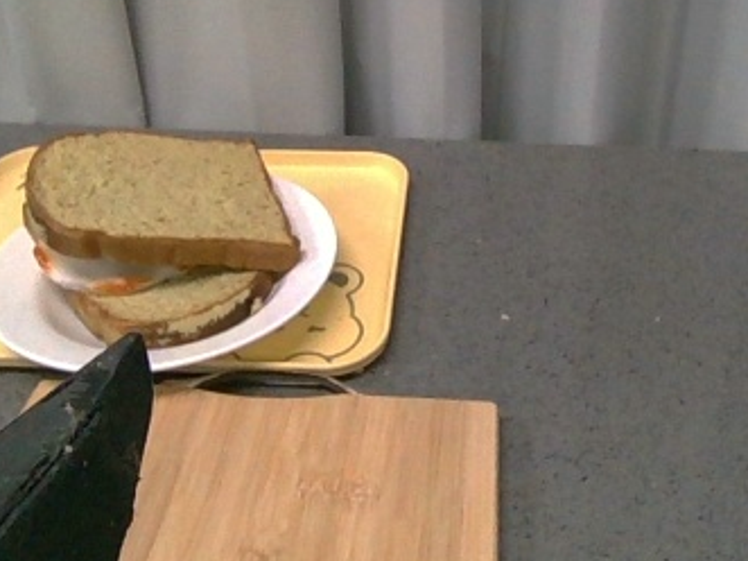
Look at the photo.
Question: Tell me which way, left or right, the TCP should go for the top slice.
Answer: left

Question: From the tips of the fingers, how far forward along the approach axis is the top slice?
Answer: 34.3 cm

